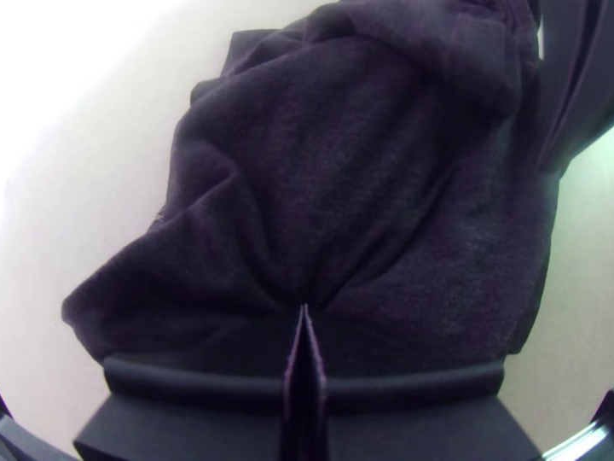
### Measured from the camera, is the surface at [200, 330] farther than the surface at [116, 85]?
No.

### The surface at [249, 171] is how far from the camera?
0.11 m.

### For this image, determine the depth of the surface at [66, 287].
0.13 m.

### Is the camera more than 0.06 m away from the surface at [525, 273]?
Yes.

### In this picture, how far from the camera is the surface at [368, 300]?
0.10 m.

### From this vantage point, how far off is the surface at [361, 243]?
0.11 m.

